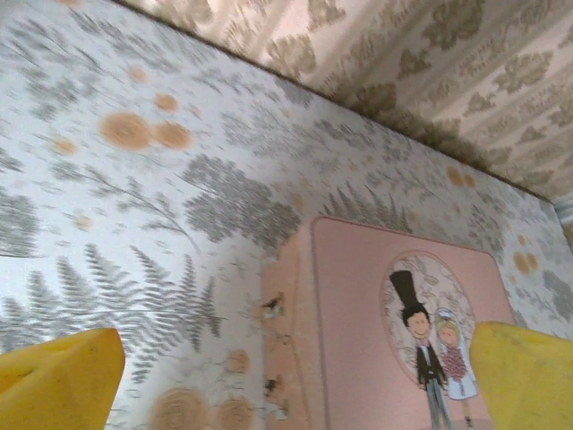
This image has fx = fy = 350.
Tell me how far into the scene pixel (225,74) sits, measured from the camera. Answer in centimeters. 40.5 centimeters
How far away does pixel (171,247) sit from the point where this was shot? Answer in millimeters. 290 millimeters
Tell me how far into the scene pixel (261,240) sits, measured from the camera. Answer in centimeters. 33.8 centimeters
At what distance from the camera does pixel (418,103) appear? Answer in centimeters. 51.3 centimeters
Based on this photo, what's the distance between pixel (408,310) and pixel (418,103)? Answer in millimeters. 350 millimeters
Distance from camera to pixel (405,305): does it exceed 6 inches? yes
